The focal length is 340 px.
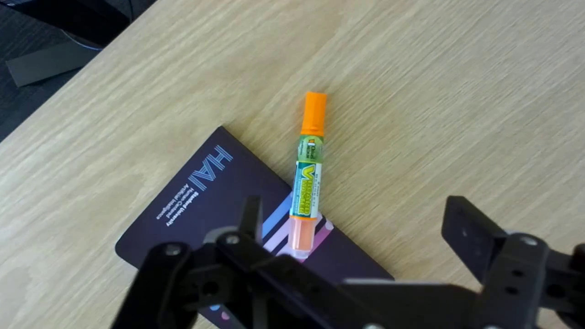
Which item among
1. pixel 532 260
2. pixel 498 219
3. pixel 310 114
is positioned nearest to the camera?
pixel 532 260

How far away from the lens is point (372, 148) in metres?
0.290

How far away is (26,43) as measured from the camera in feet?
3.019

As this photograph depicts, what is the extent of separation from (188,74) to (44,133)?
4.78 inches

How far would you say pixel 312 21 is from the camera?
267mm

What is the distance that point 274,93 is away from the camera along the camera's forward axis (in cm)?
27.4

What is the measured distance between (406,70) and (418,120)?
45 mm

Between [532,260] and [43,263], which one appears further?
[43,263]

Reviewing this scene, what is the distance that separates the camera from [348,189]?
295 mm

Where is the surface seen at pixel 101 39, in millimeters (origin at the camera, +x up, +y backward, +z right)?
(293, -778, -444)

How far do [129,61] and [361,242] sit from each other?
0.807 ft

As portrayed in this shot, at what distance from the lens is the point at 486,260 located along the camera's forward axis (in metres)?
0.127

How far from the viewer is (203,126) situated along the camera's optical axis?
0.273 metres

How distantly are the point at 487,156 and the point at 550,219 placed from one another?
9.4 cm

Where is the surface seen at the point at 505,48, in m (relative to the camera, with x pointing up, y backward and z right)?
(0.100, -0.286, 0.181)

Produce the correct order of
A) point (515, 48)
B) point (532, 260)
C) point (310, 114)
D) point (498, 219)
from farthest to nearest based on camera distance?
point (498, 219)
point (515, 48)
point (310, 114)
point (532, 260)

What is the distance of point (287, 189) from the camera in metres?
0.279

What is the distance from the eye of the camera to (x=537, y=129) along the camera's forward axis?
0.302 m

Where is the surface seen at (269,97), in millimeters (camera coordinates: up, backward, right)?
(57, -274, -19)

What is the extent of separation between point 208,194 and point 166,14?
0.143 metres

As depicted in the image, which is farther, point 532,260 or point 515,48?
point 515,48

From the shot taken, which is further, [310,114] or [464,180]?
[464,180]

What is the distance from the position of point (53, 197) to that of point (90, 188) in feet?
0.099
